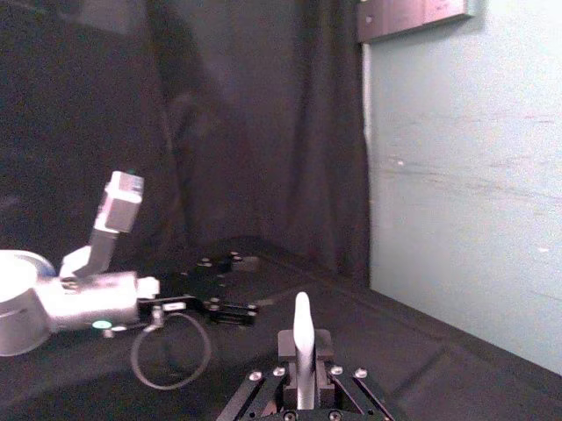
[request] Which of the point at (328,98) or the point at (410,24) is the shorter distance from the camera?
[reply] The point at (410,24)
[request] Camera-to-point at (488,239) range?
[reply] 0.730 m
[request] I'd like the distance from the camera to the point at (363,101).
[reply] 0.897 m
